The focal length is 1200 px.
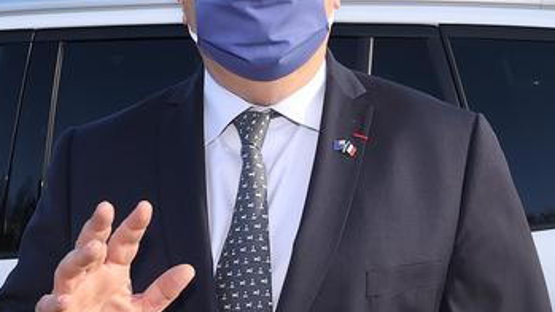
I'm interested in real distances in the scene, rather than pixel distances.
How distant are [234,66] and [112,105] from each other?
3.88ft

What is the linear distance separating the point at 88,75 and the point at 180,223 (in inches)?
51.0

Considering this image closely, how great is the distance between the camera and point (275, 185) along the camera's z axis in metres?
1.89

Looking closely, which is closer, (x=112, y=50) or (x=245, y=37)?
(x=245, y=37)

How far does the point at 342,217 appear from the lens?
1.79 meters

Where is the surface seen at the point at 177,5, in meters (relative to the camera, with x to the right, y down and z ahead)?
(-0.25, -0.38, 3.02)

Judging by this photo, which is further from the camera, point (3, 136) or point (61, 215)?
point (3, 136)

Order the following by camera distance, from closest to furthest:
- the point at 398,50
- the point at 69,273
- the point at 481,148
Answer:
the point at 69,273 < the point at 481,148 < the point at 398,50

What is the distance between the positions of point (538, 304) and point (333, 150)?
398 mm

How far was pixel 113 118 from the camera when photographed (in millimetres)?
1981

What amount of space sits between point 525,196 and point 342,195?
114 cm

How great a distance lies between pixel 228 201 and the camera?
6.20 ft

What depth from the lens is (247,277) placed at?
182 centimetres

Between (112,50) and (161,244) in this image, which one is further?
(112,50)

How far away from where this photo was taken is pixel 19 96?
3.02m

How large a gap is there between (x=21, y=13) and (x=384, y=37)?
92 cm

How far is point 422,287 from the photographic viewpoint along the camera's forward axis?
1796mm

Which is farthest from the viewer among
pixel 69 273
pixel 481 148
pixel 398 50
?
pixel 398 50

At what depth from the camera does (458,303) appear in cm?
181

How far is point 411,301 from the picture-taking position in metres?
1.79

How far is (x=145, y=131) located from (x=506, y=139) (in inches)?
47.9

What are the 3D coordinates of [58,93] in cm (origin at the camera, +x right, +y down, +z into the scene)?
(-55, -16, 303)

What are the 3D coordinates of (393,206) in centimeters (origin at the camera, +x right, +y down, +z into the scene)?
(18, 8, 181)
